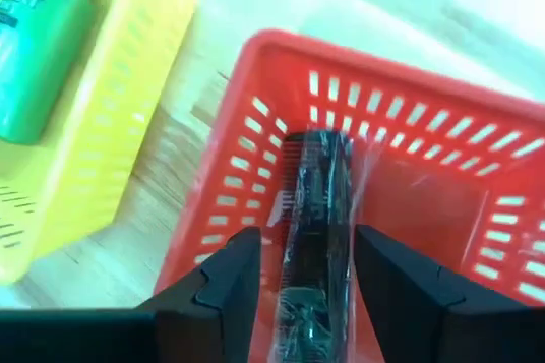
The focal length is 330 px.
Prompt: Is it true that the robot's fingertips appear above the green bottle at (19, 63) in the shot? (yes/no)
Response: No.

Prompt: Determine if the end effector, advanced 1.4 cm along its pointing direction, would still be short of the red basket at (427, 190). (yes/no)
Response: Yes

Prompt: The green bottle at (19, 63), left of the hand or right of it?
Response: Hmm, left.

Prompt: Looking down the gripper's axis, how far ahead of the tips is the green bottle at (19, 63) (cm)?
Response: 6.4 cm more.

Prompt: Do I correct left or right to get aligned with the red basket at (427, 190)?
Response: Right, I think.

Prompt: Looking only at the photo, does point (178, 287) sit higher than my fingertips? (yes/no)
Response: No.

